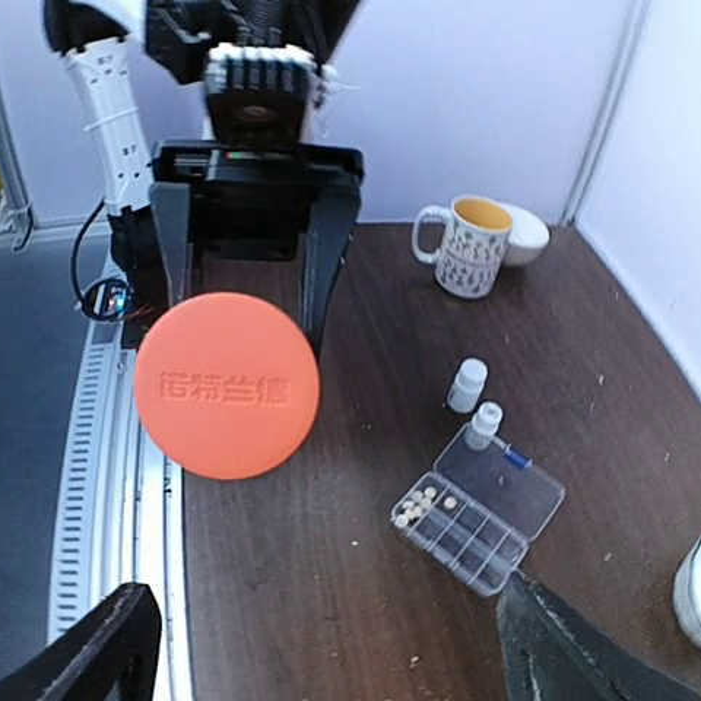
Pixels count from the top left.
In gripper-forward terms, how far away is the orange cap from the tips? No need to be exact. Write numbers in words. Fifty-three millimetres.
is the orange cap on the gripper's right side No.
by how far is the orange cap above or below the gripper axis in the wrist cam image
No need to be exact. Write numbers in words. Up by twenty-seven millimetres.
